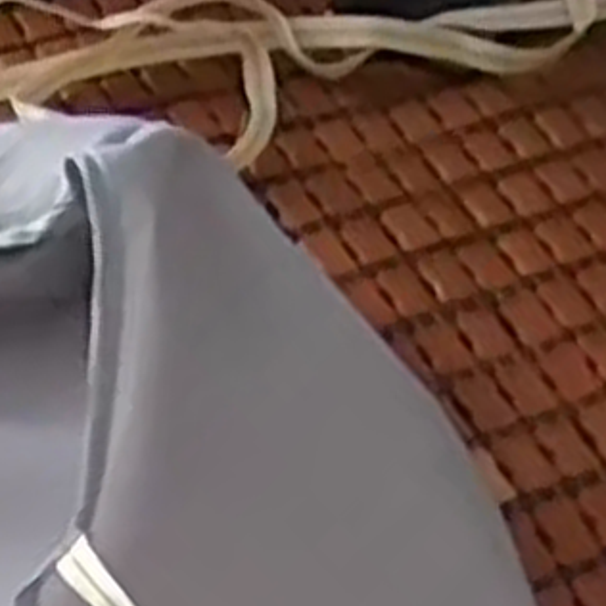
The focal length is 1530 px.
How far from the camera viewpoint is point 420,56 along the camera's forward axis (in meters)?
0.689

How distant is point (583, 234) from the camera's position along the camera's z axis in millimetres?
638

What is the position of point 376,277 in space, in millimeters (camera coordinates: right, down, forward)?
(29, -10, 609)

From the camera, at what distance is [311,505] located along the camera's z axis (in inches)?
19.43

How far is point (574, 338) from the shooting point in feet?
1.978

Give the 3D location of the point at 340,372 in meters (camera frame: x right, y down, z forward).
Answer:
(0.013, 0.024, 0.529)

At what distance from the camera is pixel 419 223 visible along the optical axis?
632mm

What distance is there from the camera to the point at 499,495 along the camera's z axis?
54.3 centimetres

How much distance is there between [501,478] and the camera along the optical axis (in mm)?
551

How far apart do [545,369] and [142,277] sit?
7.01 inches

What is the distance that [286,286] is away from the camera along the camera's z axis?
541 millimetres

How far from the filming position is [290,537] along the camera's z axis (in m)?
0.485

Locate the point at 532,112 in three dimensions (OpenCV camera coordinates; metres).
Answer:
(0.101, -0.084, 0.692)
